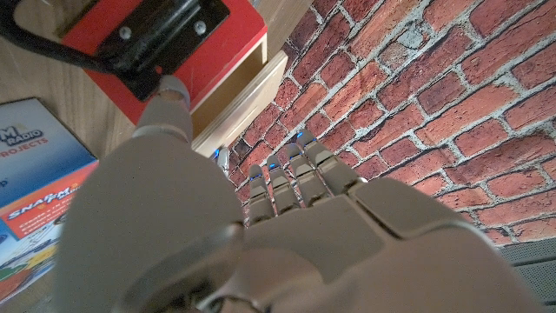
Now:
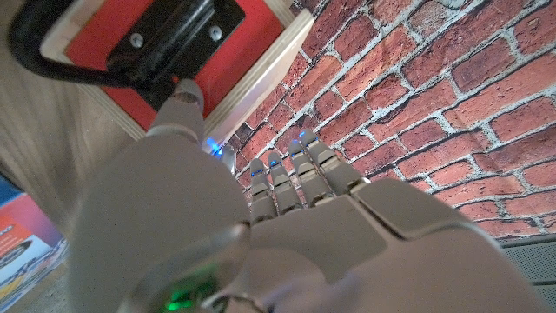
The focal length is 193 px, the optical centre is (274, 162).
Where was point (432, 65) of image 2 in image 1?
[401, 92]
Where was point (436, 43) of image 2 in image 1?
[402, 74]
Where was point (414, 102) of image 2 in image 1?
[390, 122]
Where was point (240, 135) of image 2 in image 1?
[238, 151]
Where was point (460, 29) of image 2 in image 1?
[420, 65]
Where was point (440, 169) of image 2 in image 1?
[418, 182]
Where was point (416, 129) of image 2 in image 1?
[394, 146]
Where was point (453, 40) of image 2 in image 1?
[415, 72]
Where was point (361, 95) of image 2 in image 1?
[345, 116]
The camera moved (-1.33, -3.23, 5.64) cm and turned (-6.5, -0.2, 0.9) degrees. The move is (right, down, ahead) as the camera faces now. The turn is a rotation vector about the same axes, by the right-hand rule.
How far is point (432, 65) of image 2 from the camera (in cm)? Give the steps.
Same point in image 1: (401, 92)
Lens distortion: small, but non-square pixels can throw off triangulation
Depth ≈ 40.1 cm
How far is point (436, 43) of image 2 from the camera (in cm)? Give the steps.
Same point in image 1: (402, 74)
Lens distortion: small, but non-square pixels can throw off triangulation
Depth ≈ 38.2 cm
